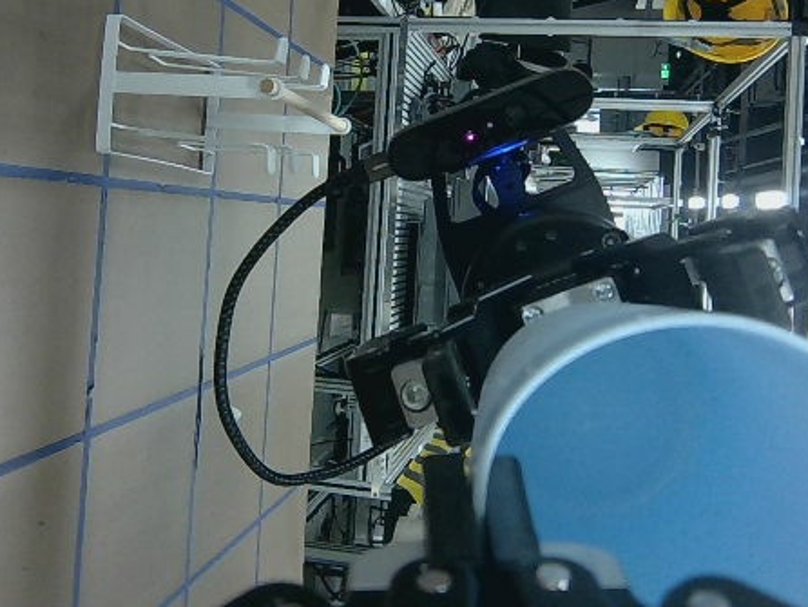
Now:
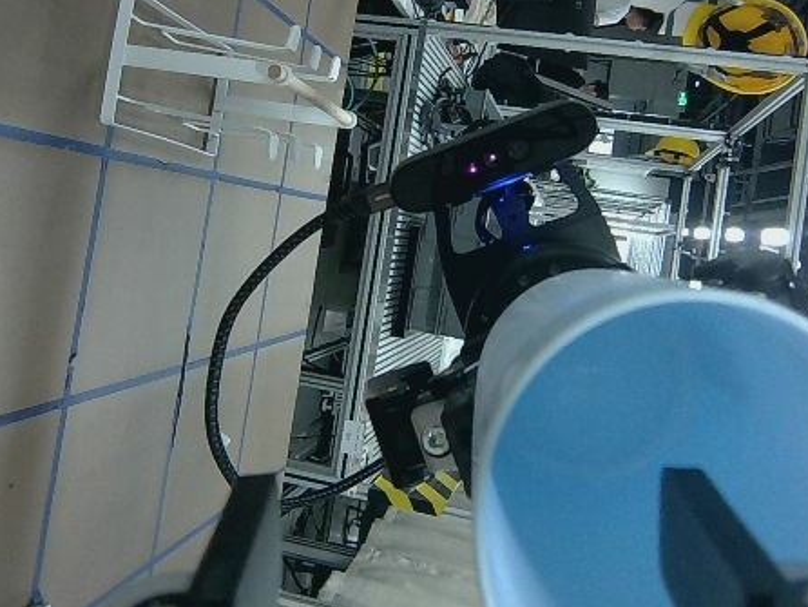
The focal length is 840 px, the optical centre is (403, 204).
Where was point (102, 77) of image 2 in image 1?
[94, 106]
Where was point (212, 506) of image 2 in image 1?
[242, 521]
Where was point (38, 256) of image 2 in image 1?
[48, 291]
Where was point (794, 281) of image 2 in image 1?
moved
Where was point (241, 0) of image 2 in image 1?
[224, 16]
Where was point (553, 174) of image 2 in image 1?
moved
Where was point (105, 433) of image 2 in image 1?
[129, 461]
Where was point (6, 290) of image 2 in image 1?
[19, 329]
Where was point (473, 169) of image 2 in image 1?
moved
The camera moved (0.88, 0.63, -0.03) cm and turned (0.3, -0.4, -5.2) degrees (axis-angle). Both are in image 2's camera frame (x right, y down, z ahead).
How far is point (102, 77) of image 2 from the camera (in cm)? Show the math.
Same point in image 1: (94, 106)
Lens distortion: small
Corrected for the turn = (94, 106) rotated by (-0.3, 0.4, 5.2) degrees = (111, 83)
Disparity in x = 111 - 102 = 9 px, too small to triangulate
Estimated depth: about 77.9 cm
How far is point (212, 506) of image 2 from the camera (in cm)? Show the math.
Same point in image 1: (242, 521)
Lens distortion: small
Corrected for the turn = (242, 521) rotated by (-0.3, 0.4, 5.2) degrees = (219, 510)
Disparity in x = 219 - 212 = 7 px, too small to triangulate
Estimated depth: about 118.1 cm
